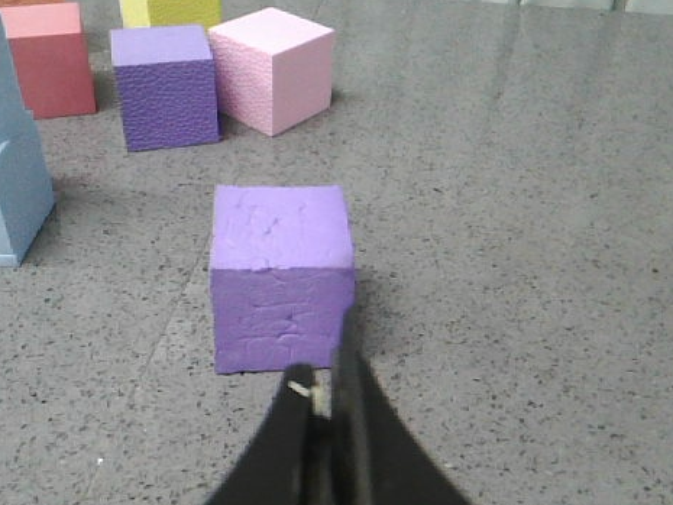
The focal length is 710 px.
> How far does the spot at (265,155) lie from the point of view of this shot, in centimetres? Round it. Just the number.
46
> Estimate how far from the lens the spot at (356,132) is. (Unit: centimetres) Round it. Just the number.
49
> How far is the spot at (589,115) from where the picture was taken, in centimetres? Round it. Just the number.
52
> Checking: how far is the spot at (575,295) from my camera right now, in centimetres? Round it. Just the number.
36
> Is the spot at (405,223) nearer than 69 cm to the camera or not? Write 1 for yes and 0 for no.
1
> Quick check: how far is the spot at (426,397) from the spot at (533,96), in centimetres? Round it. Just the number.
32
